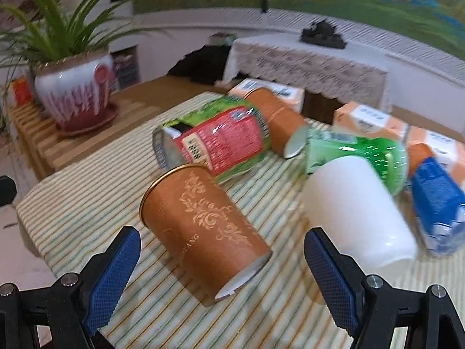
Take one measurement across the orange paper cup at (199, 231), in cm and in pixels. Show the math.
Physical span ≈ 5.7 cm
Endpoints: (171, 255), (234, 204)
Apparent span = √((234 - 171)² + (255 - 204)²) = 81 px
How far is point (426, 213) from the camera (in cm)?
17.5
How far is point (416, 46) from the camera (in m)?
1.041
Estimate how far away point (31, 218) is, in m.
0.220
